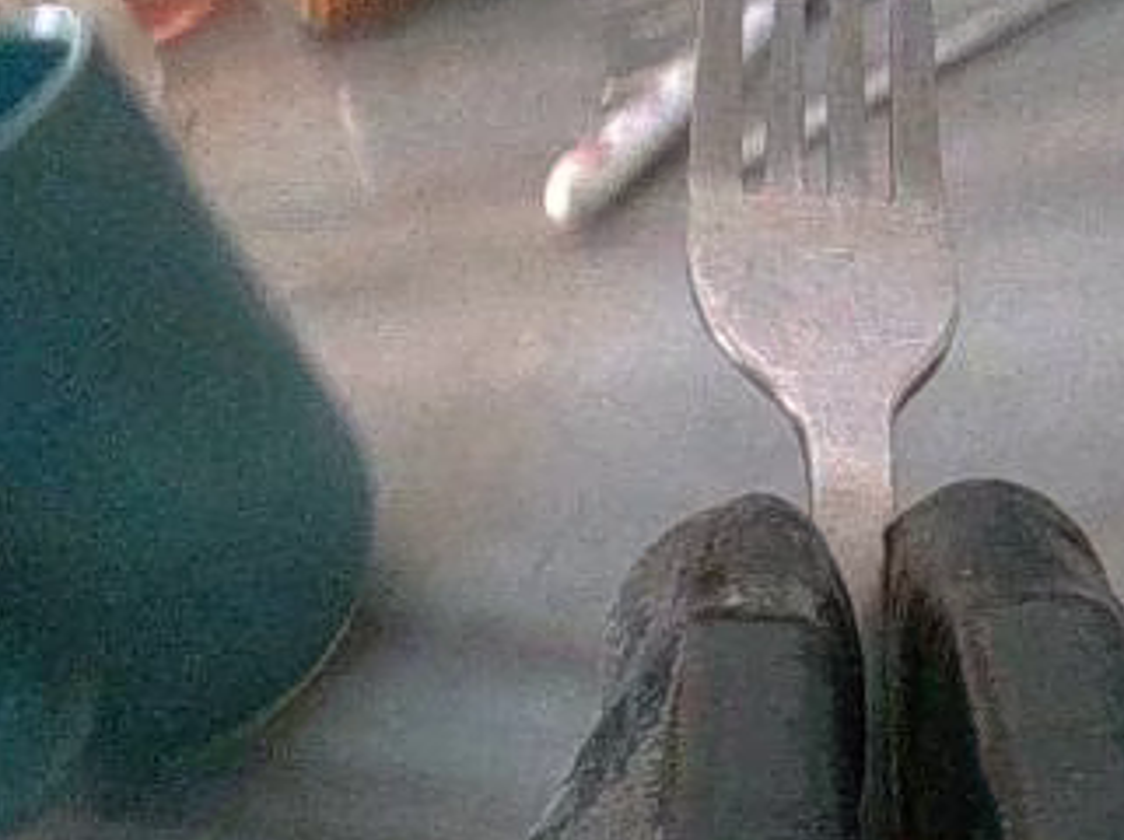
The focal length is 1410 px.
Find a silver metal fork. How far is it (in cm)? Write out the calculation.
Location: (824, 274)
Opposite edges: (692, 248), (943, 228)
Size in the image = sqrt((943 - 692)**2 + (248 - 228)**2) = 252 px
Physical size ~ 2.2 cm
Depth = focal length * physical size / size in the image = 1410 * 2.2 / 252 = 12.3 cm
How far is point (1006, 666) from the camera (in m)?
0.071
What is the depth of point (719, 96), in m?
0.133
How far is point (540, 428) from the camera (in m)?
0.250
